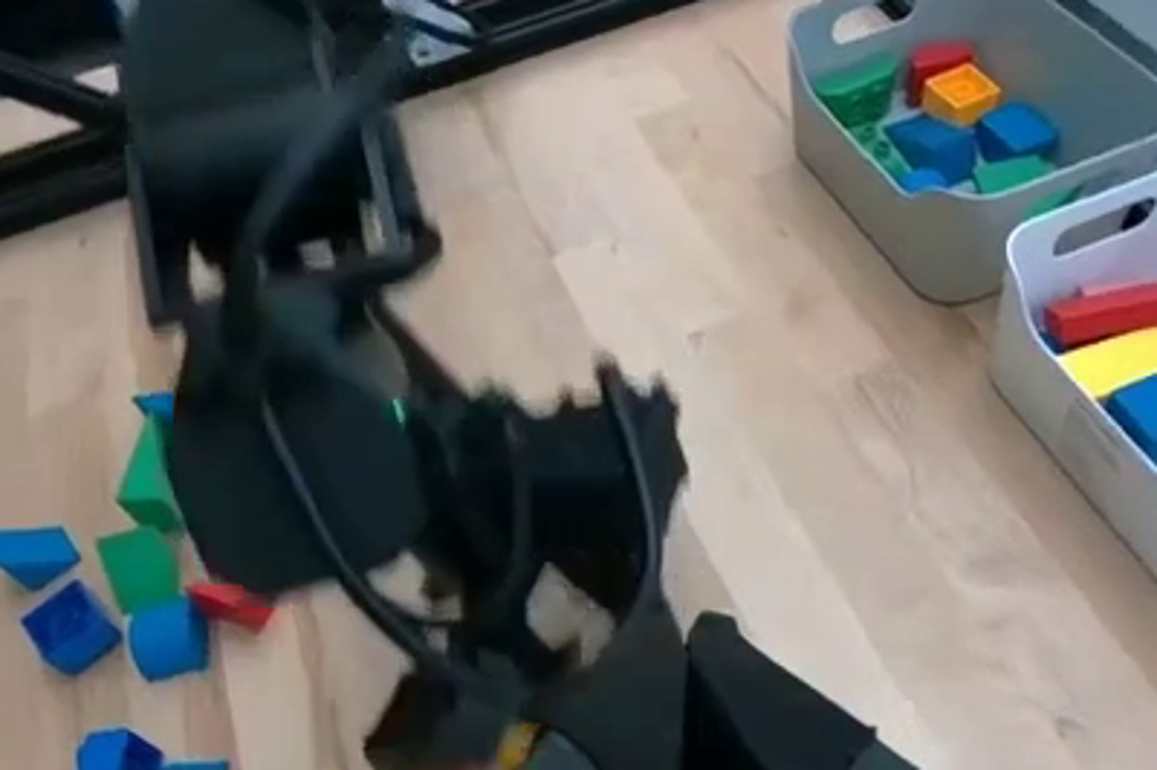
Query: Give me the direct distance from the small blue block at <73, 629> to the green block at <137, 551>.
(A) 4.6 cm (B) 2.4 cm
Result: A
Query: How far back from the lens is the green block at <137, 551>?
(A) 21.5 cm (B) 46.6 cm
Result: B
Query: How far does the small blue block at <73, 629> lie from the point of view of this shot?
(A) 44.9 cm (B) 65.2 cm
Result: A
Query: Tell me how wide the small blue block at <73, 629> is.
(A) 3.6 cm (B) 2.4 cm
Result: A
